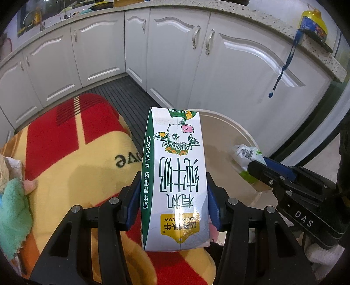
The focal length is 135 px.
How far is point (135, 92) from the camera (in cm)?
104.9
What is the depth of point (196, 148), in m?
0.104
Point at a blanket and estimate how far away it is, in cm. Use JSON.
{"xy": [72, 158], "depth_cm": 14.3}
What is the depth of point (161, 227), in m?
0.078
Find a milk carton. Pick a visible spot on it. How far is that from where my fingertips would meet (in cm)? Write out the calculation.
Where the fingertips would meet: pixel (173, 178), depth ≈ 13.1 cm
Milk carton: pixel (175, 173), depth ≈ 9.3 cm
Ahead = object depth - fingertip depth = 9.3 - 13.1 = -3.8 cm
Right of the fingertips ≈ 0.2 cm
Down from the fingertips ≈ -1.4 cm
Straight-line distance = √(ahead² + right² + down²) = √((-3.8)² + 0.2² + (-1.4)²) = 4.1 cm
